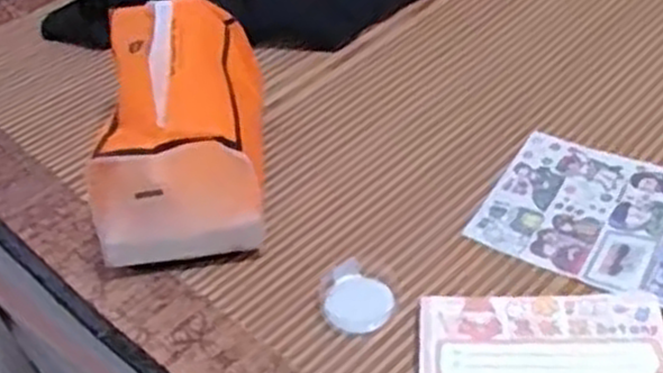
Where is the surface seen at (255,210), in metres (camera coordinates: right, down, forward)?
(-0.042, 0.013, 0.463)

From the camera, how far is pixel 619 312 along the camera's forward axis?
0.41m

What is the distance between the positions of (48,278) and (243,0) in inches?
10.98

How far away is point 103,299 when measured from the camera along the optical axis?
1.563ft

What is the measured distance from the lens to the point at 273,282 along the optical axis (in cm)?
47.2

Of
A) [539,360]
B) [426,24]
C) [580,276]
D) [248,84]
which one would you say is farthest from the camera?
[426,24]

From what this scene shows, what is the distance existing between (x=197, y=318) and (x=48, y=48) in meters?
0.34

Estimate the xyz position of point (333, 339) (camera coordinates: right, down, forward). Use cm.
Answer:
(0.1, 7.9, 43.3)

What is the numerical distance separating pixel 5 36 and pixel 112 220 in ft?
1.02

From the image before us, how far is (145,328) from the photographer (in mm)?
456

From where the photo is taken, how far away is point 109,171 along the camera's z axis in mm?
442

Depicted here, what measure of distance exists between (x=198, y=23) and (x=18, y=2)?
1.058 feet

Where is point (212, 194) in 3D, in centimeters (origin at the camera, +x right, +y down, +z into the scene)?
(-6.3, 0.4, 44.9)

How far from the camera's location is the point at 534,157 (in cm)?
51.8

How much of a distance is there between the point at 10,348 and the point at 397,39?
0.39m

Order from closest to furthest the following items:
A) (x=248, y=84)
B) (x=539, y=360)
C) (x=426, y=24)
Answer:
(x=539, y=360) < (x=248, y=84) < (x=426, y=24)

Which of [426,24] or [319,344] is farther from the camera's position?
[426,24]

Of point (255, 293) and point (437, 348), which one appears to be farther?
point (255, 293)

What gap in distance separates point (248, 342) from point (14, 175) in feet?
0.72

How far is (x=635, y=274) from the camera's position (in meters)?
0.44

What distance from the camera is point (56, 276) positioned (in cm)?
49.5

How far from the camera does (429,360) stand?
408mm

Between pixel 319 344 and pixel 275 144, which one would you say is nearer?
pixel 319 344
